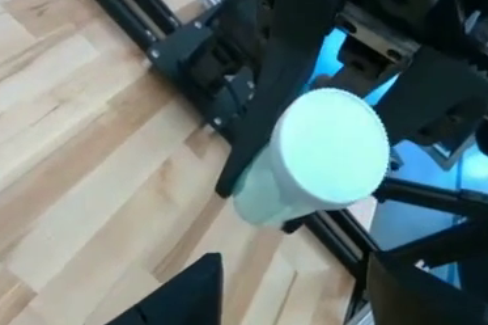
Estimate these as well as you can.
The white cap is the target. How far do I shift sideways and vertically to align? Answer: Approximately 0.2in right and 1.4in up.
